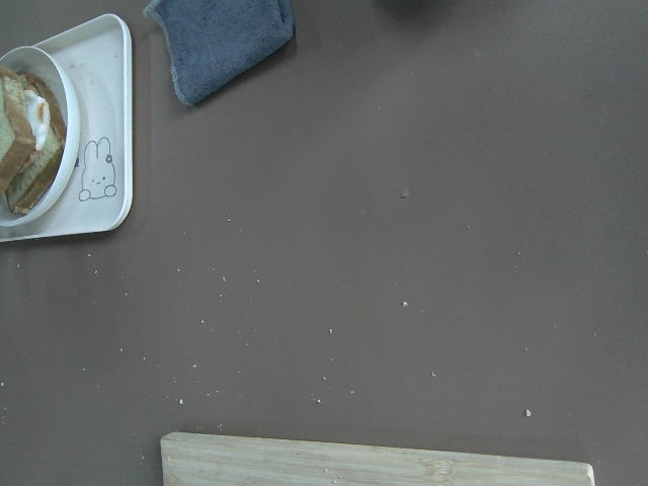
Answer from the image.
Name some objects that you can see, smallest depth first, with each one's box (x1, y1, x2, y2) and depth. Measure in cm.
- wooden cutting board: [161, 432, 594, 486], 39.1 cm
- blue cloth: [144, 0, 294, 105], 40.7 cm
- white tray: [0, 14, 133, 242], 49.9 cm
- sandwich: [6, 73, 66, 215], 50.3 cm
- white bowl: [0, 47, 80, 227], 53.2 cm

